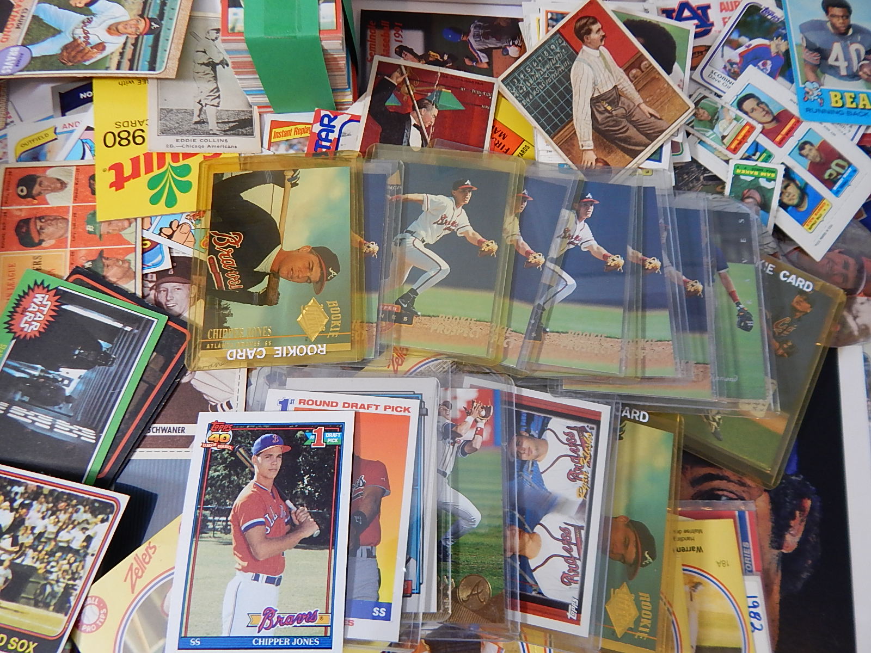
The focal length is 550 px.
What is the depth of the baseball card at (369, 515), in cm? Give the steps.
Edges: (364, 394), (345, 638)
Physical size: about 9.6 cm
Size in the image = sqrt((364 - 345)^2 + (638 - 394)^2) = 245 px
Distance from the camera = focal length * physical size / size in the image = 550 * 9.6 / 245 = 21.6 cm
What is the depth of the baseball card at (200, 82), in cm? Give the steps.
Edges: (205, 12), (205, 153)
Physical size: about 7.0 cm
Size in the image = 153 - 12 = 141 px
Distance from the camera = focal length * physical size / size in the image = 550 * 7.0 / 141 = 27.3 cm
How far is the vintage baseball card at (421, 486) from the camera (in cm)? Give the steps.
Edges: (416, 377), (410, 613)
Physical size: about 9.4 cm
Size in the image = sqrt((416 - 410)^2 + (613 - 377)^2) = 236 px
Distance from the camera = focal length * physical size / size in the image = 550 * 9.4 / 236 = 21.9 cm
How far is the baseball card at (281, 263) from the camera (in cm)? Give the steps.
Edges: (281, 156), (281, 364)
Physical size: about 9.4 cm
Size in the image = 364 - 156 = 208 px
Distance from the camera = focal length * physical size / size in the image = 550 * 9.4 / 208 = 24.9 cm
